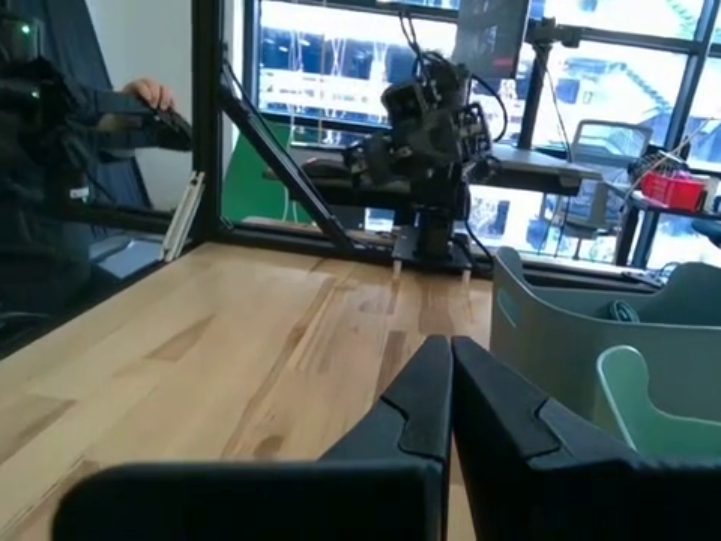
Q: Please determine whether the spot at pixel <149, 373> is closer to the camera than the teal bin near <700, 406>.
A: nope
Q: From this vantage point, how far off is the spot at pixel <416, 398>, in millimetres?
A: About 73 mm from the camera.
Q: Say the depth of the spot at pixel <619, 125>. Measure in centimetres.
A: Estimated at 281.1 cm.
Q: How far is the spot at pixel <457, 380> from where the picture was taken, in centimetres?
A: Roughly 8.4 cm.
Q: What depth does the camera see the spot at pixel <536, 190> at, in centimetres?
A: It's about 113.6 cm away.
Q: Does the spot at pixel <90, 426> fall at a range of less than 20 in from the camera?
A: yep
